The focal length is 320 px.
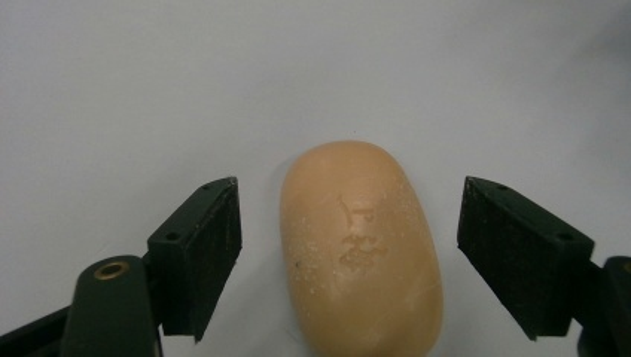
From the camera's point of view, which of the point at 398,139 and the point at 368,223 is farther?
the point at 398,139

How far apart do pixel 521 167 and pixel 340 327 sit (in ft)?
0.39

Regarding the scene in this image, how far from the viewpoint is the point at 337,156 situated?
5.40 inches

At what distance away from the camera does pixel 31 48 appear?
207 millimetres

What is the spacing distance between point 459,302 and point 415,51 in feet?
0.47

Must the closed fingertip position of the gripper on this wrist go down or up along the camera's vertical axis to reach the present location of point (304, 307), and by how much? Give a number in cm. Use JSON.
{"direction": "down", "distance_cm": 3.8}

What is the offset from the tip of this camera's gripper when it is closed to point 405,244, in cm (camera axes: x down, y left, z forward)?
(1.7, -2.3, 0.5)

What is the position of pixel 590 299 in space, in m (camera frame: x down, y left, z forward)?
(0.024, -0.054, 0.063)

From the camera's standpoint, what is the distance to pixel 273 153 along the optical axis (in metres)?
0.17

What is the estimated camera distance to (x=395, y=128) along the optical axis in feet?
0.56

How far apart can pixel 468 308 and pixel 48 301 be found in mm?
175

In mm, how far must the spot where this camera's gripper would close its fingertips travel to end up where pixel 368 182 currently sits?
21

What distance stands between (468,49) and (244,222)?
0.545ft

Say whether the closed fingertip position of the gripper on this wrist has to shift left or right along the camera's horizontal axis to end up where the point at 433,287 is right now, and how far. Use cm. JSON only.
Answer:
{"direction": "right", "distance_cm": 3.3}

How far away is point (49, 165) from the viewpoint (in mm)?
166

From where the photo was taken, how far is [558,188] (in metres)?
0.15

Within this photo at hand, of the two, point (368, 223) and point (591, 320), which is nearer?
point (591, 320)

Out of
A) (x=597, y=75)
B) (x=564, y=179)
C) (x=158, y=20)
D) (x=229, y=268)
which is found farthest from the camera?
(x=158, y=20)

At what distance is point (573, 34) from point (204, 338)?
0.870 feet

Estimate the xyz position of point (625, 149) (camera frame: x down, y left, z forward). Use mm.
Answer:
(-15, -156, 162)

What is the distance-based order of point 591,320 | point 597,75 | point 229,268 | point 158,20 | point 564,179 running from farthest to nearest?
point 158,20, point 597,75, point 564,179, point 229,268, point 591,320

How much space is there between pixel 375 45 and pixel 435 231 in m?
0.12

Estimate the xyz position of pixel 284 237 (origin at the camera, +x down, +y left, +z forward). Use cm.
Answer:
(2.3, 1.2, 12.7)

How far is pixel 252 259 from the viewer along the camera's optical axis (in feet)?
0.47

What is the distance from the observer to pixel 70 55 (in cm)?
20.2

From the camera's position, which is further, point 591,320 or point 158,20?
point 158,20

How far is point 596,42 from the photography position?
0.20 meters
